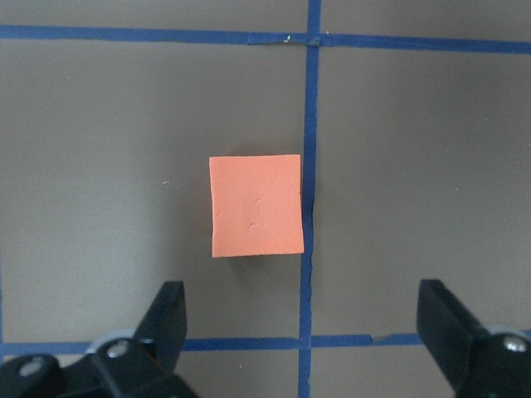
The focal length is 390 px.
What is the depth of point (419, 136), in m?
0.30
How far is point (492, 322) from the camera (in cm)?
32.0
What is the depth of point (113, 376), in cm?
8.8
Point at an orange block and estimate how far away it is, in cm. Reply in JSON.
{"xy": [257, 220], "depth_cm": 24.1}
